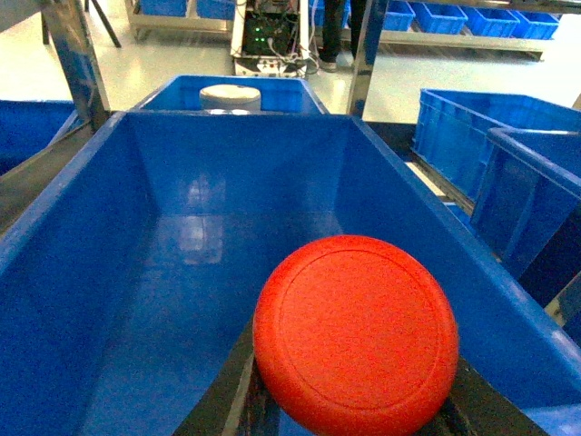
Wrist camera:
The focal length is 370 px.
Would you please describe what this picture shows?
A smooth red object is close to the camera above a large, open blue container, with more blue containers and some equipment in the background.
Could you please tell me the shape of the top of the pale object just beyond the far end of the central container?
Round
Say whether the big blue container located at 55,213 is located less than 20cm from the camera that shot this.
no
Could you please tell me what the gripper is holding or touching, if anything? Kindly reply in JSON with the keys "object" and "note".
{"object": "unclear", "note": "A smooth red object is close to the camera, but it may be part of the gripper itself rather than something it holds."}
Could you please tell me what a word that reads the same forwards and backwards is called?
A palindrome
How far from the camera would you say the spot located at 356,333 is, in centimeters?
roughly 6cm
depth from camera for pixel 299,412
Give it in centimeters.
roughly 6cm
